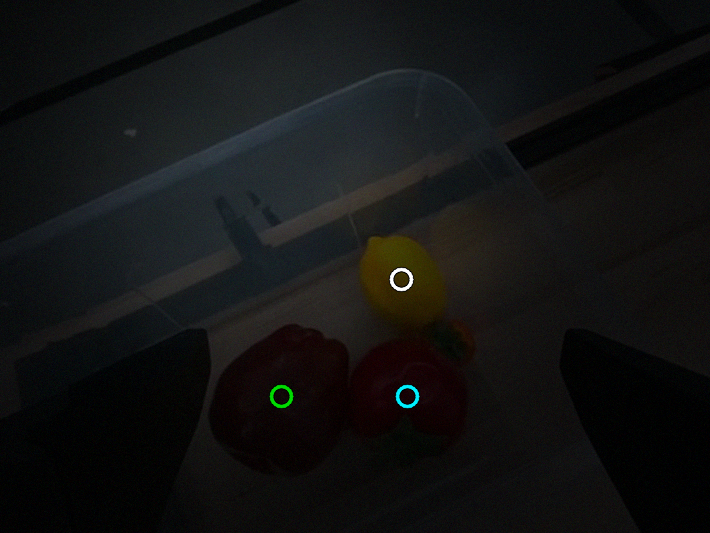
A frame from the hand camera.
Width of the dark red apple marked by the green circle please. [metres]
0.075 meters.
